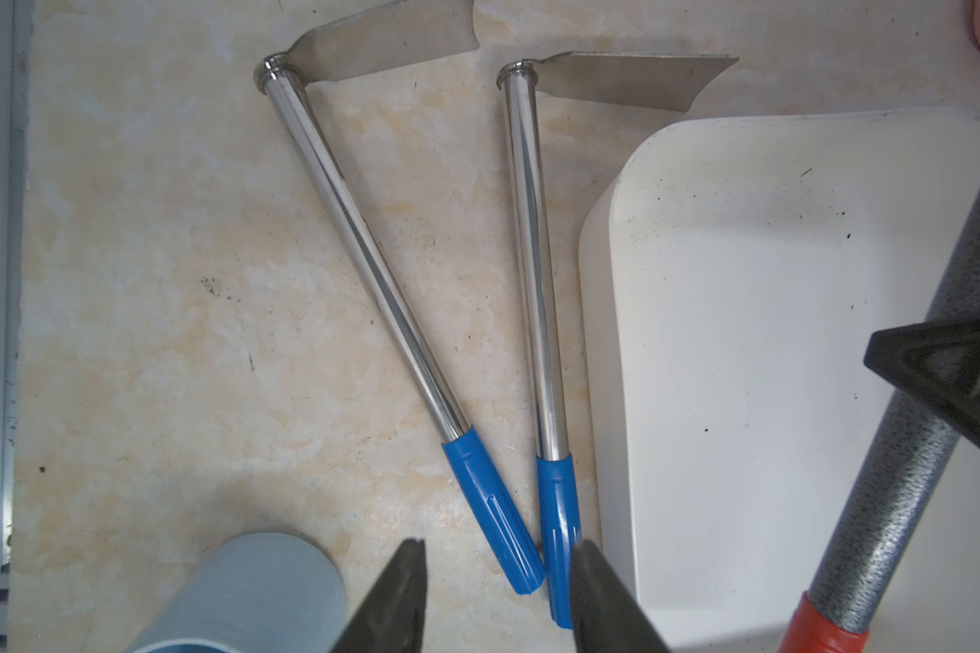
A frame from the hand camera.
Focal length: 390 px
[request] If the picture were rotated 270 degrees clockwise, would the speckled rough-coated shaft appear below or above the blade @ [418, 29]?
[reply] above
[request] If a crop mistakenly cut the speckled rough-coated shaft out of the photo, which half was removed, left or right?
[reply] right
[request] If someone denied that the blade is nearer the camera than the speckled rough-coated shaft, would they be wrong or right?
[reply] right
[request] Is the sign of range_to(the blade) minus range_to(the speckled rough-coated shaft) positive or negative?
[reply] positive
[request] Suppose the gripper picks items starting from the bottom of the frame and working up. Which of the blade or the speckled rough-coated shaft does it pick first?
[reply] the speckled rough-coated shaft
